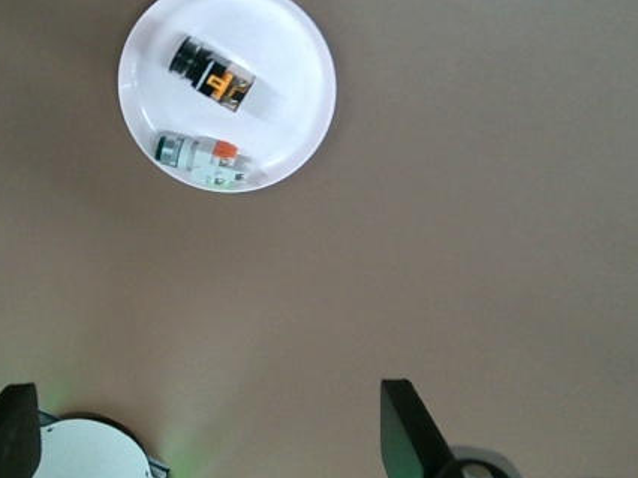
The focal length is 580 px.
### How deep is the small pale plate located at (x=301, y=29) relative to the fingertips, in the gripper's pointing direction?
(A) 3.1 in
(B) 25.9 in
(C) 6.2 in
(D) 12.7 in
(D)

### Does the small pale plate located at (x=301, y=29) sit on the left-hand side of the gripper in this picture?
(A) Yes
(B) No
(B)

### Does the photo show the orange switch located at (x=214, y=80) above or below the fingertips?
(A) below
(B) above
(B)

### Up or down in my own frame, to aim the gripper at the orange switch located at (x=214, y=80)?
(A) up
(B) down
(A)

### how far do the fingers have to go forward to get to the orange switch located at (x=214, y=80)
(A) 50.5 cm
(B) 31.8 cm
(B)

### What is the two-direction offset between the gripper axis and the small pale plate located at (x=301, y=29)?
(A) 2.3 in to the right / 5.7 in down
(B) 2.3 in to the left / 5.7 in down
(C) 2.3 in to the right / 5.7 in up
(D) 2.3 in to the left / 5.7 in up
(C)

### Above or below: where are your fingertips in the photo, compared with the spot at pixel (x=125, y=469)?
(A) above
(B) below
(A)

